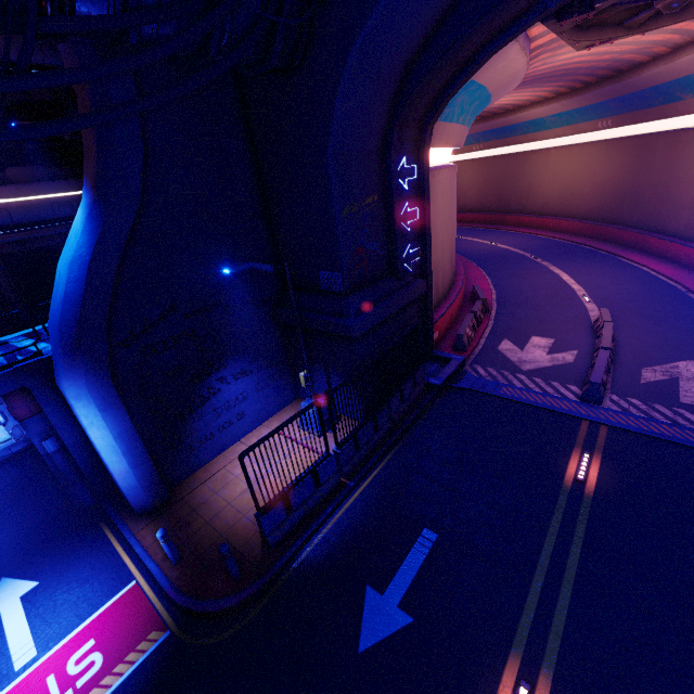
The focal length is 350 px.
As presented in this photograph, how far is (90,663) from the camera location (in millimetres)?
6922

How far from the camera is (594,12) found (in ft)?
29.5

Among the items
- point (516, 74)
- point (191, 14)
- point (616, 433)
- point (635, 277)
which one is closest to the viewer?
point (191, 14)

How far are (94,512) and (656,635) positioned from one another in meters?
13.7

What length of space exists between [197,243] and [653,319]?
19.9 meters

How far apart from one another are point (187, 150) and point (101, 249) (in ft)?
11.5

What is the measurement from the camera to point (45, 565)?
902cm

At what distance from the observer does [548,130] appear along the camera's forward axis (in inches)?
1312

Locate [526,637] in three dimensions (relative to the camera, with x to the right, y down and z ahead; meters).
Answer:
(3.29, 5.32, 6.37)

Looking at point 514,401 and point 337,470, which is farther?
point 514,401

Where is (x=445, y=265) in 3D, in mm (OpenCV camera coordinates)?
(5091, -4247, 18000)

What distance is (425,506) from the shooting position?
9.06m

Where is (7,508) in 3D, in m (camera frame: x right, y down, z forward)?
(-9.38, 4.44, 9.57)

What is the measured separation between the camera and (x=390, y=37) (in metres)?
7.84

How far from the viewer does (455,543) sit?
8.09 metres

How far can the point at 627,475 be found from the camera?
9.09 metres

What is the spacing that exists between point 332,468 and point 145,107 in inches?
344

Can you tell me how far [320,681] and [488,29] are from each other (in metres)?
15.1

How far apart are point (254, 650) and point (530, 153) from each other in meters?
45.0

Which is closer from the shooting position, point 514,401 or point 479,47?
point 479,47

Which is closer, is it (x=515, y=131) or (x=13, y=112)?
(x=13, y=112)

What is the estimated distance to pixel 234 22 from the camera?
22.0 ft

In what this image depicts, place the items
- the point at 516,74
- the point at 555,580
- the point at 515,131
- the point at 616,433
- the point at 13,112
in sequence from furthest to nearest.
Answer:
the point at 515,131
the point at 516,74
the point at 13,112
the point at 616,433
the point at 555,580
